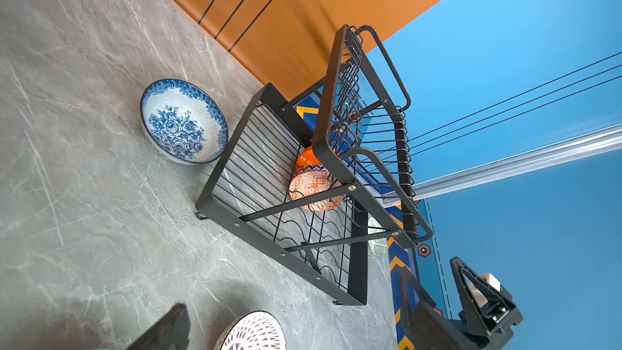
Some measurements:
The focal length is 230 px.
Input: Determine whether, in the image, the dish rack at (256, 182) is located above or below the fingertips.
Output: Above
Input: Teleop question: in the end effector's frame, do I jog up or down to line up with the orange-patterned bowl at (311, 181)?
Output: down
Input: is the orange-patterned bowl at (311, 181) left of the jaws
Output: No
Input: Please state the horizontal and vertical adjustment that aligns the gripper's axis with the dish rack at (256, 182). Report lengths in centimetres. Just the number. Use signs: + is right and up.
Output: -8.5, -11.2
